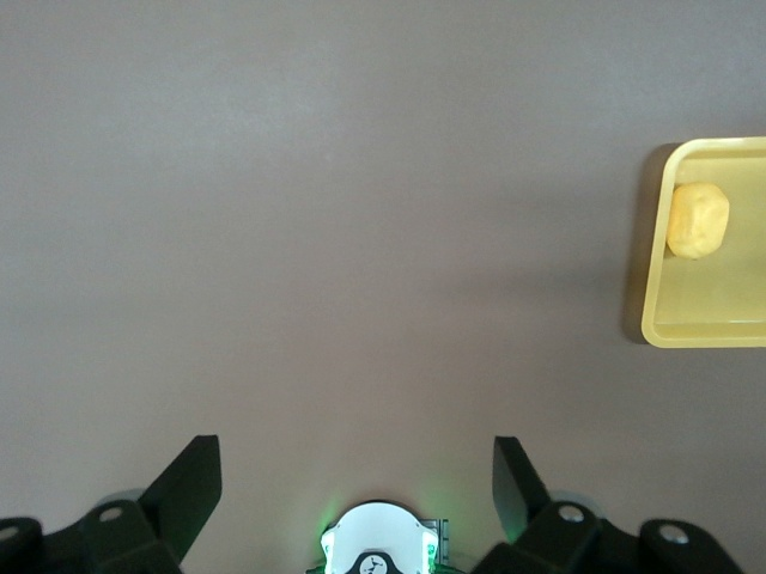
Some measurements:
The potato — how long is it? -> 8.8 cm
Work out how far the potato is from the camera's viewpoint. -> 52.8 cm
